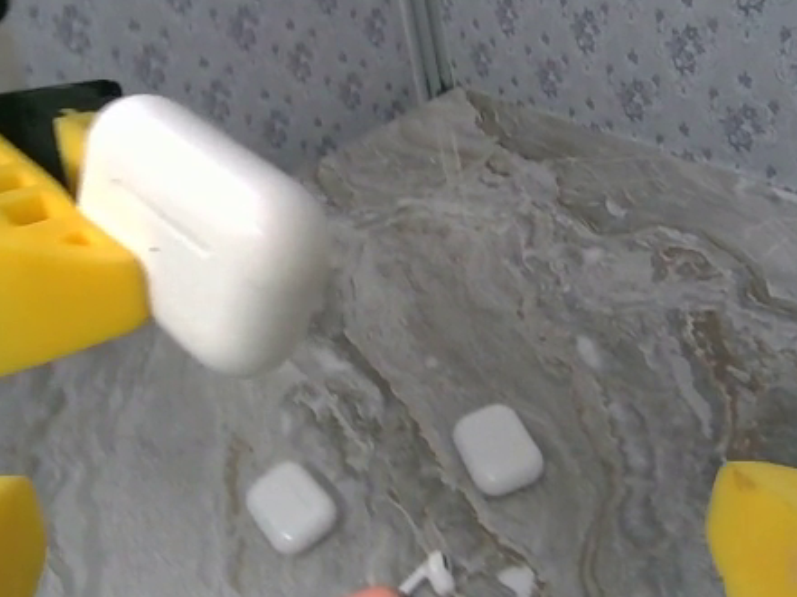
Input: To center the gripper on the white case at column 226, row 234, go left or right?
Output: Pretty sure it's left.
Input: After going 7 cm forward, am I still short of the white case at column 226, row 234?
Output: No.
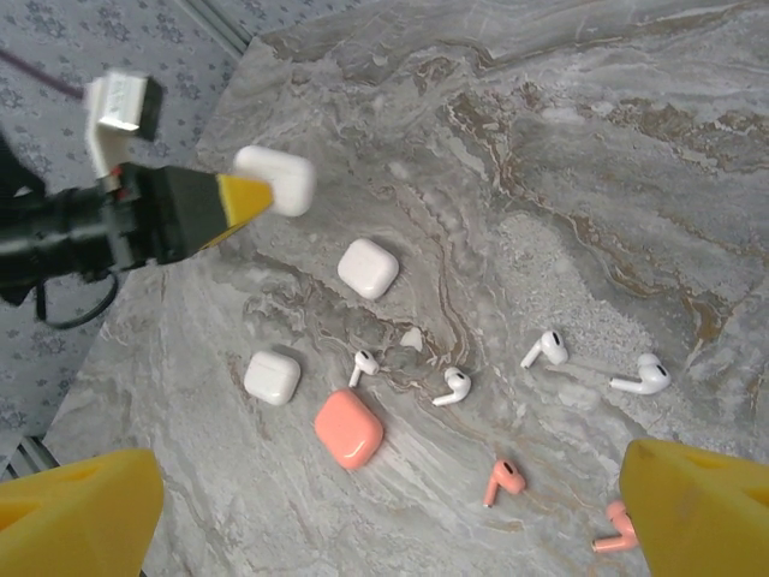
Input: To center the gripper on the white earbud at column 550, row 343, go left or right?
Output: Pretty sure it's right.
Input: After going 8.1 cm forward, am I still short of the white earbud at column 550, row 343?
Output: Yes.
